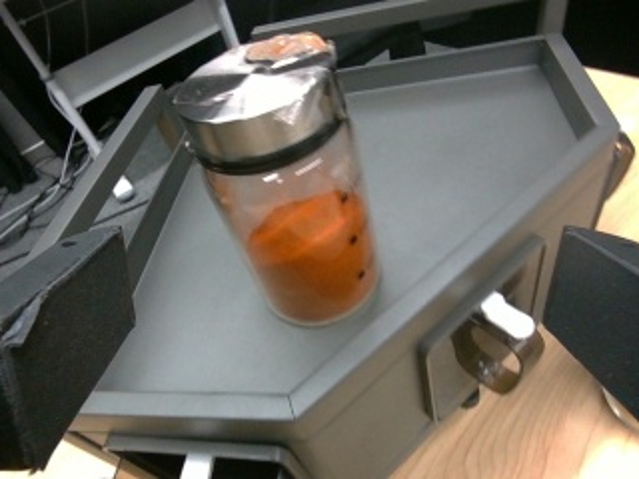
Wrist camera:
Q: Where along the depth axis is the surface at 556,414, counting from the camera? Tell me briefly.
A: Somewhere near 26.1 centimeters.
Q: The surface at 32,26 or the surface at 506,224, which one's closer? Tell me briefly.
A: the surface at 506,224
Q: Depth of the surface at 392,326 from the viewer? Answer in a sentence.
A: Its depth is about 15.4 centimeters.
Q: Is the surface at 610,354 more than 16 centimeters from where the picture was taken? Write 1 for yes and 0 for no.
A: 0
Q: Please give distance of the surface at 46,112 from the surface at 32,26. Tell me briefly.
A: Somewhere around 38.8 centimeters.
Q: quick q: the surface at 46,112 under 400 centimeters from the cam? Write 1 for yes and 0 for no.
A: 1
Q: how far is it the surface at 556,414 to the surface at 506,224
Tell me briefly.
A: approx 15.6 centimeters
